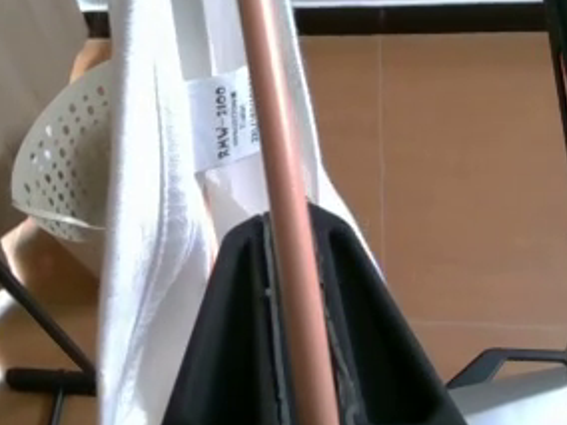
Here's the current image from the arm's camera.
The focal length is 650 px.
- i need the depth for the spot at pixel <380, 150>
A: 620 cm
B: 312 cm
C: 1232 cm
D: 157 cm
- D
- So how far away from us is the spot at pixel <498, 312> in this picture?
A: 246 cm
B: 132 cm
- B
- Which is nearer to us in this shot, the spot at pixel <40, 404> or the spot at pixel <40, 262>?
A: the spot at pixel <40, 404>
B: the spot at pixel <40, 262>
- A
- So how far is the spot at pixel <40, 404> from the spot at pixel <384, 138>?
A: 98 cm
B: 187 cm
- A
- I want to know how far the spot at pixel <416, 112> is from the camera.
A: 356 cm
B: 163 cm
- B
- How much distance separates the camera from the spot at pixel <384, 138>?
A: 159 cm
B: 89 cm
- A
